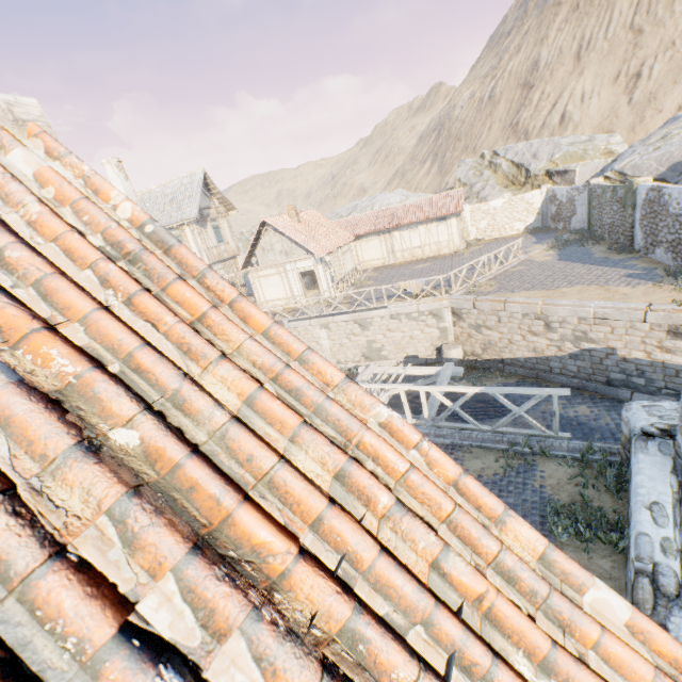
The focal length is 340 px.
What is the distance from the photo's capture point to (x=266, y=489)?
3.76 ft

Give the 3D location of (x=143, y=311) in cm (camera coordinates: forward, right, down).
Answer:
(137, -80, -12)

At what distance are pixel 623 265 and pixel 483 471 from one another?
46.4 ft

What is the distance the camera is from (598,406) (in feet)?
39.4

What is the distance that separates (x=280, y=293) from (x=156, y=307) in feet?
73.6

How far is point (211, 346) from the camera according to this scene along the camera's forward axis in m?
1.36

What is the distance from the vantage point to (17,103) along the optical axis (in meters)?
1.83

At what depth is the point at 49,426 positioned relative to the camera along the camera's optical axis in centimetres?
93

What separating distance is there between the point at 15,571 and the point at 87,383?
511mm

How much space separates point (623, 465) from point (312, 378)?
6648 millimetres

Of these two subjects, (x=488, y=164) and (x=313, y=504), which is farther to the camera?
(x=488, y=164)

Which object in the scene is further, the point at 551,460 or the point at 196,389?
the point at 551,460

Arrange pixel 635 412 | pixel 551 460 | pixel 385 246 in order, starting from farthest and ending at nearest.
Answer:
pixel 385 246
pixel 551 460
pixel 635 412

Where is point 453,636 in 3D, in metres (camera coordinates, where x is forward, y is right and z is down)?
(1.05, 0.35, 0.91)

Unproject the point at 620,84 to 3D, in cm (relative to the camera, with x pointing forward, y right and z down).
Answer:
(4131, 3389, -3105)

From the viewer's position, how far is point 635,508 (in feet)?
13.8

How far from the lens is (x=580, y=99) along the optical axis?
4394 centimetres

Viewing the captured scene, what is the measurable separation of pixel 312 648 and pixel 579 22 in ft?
253

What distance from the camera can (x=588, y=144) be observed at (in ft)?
91.4

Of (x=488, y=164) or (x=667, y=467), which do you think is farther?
(x=488, y=164)

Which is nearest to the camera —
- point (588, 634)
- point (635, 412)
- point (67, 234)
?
point (588, 634)

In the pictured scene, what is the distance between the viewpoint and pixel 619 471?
18.7 ft

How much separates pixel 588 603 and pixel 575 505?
4921 millimetres
